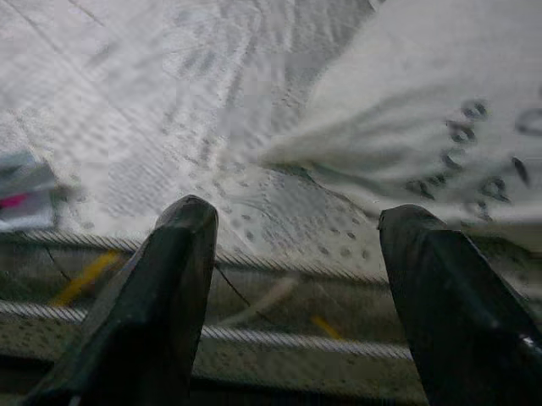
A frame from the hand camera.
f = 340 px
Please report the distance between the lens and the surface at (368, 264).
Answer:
283 millimetres.
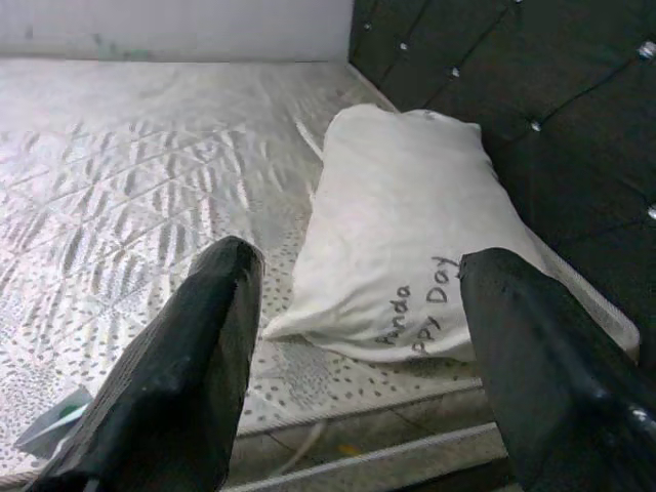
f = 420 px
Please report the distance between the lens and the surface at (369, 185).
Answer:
625 millimetres.
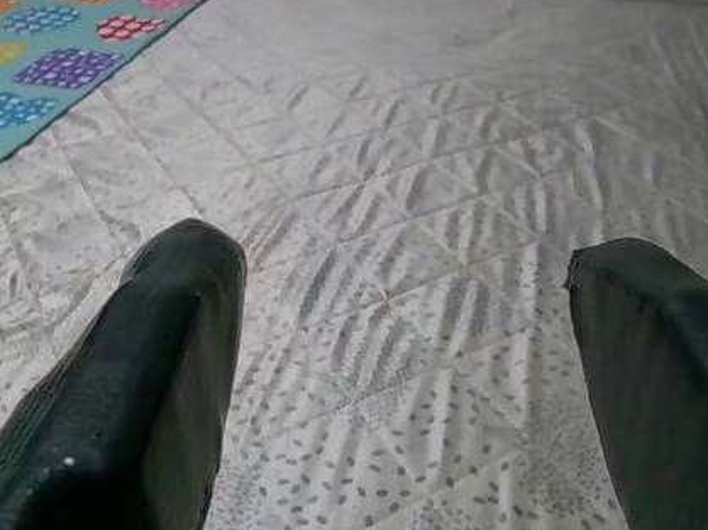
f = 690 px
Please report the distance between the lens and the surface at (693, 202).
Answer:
821 millimetres.
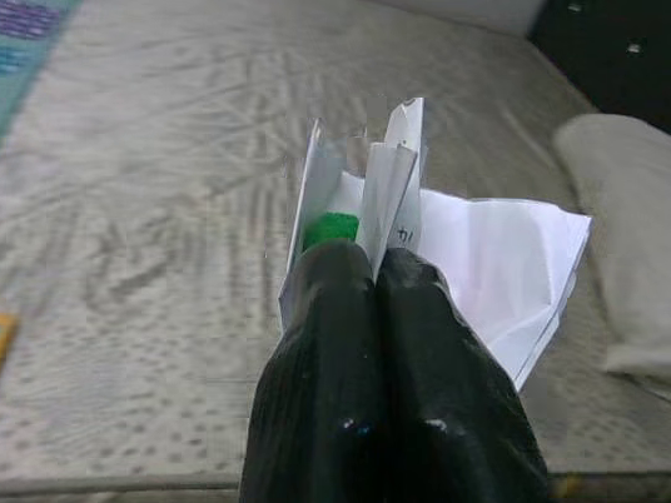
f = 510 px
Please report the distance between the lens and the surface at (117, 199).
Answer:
608 millimetres.
